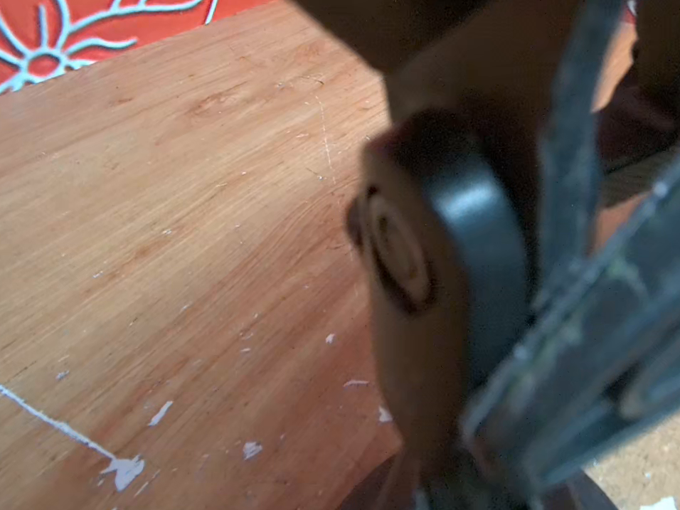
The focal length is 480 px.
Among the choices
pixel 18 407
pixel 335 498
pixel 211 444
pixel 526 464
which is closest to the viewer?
pixel 526 464

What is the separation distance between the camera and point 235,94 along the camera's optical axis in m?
0.43

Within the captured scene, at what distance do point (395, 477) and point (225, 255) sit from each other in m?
0.22

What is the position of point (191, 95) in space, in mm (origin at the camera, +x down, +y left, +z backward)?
(-127, 117, -435)

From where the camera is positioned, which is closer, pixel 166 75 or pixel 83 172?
pixel 83 172

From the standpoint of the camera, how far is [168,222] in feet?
1.05

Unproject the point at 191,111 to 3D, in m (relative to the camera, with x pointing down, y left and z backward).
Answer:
(-0.110, 0.112, -0.416)

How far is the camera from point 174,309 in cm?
27.0

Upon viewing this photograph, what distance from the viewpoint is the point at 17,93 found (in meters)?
0.47

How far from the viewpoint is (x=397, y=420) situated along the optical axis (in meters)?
0.07

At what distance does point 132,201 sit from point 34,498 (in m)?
0.16

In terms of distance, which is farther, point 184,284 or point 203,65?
point 203,65

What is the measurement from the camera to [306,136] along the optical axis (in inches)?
14.44

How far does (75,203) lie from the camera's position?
346mm

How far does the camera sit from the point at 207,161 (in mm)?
362

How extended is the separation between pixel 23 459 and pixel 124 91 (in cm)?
30.6

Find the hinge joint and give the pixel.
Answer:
[412,247]

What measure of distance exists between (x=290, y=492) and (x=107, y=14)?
0.49 metres
